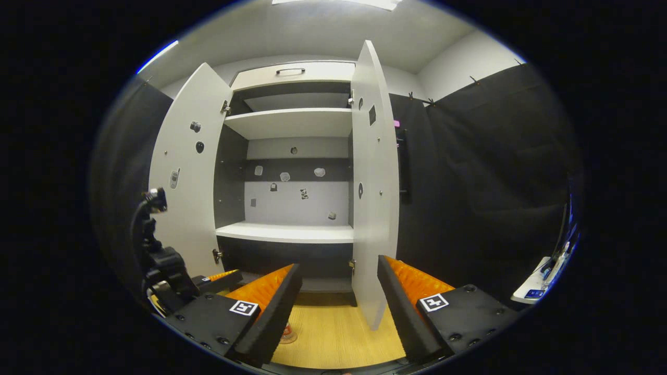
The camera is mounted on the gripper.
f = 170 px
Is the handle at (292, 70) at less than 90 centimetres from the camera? Yep.
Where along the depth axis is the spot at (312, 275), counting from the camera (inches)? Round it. 25
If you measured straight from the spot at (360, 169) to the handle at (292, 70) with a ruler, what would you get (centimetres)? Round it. 55
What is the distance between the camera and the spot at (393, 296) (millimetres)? 86
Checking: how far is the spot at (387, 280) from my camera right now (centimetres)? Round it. 11
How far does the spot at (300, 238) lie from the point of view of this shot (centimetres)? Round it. 49
